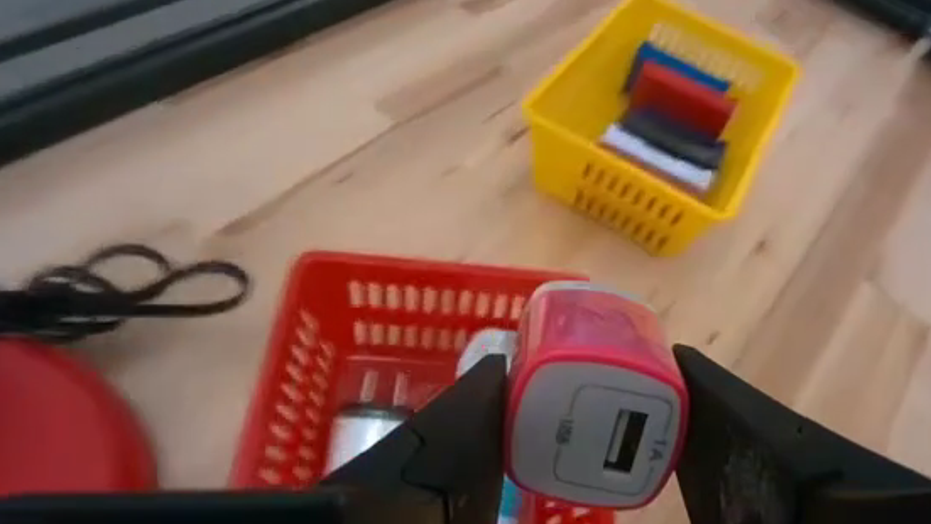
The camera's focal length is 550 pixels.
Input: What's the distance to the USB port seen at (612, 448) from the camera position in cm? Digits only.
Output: 8.7
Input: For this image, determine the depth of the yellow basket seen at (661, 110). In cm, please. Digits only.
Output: 33.8
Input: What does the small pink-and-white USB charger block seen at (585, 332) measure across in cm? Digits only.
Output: 2.8
